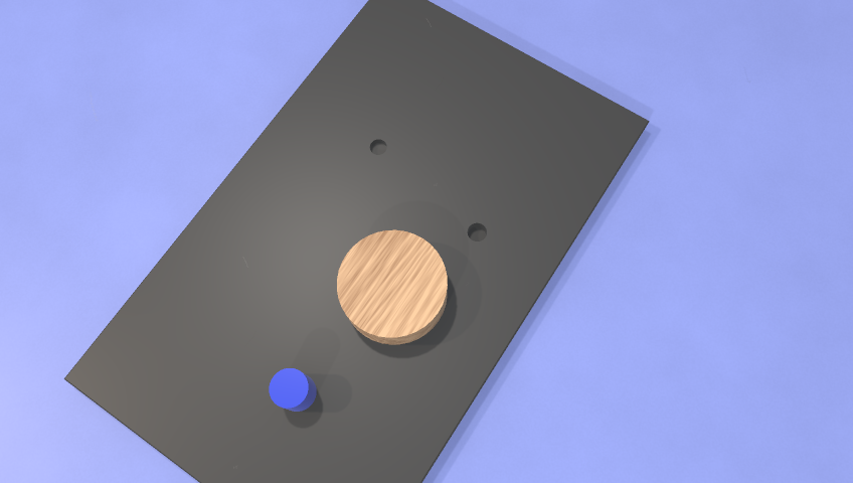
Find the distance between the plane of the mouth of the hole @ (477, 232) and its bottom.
0.5 centimetres
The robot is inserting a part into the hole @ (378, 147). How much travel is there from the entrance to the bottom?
0.3 centimetres
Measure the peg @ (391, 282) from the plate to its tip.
1.5 centimetres
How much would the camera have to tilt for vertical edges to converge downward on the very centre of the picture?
18°
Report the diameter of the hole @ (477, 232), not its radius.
0.7 centimetres
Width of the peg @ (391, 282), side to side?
3.8 centimetres
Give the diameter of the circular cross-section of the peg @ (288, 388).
1.3 centimetres
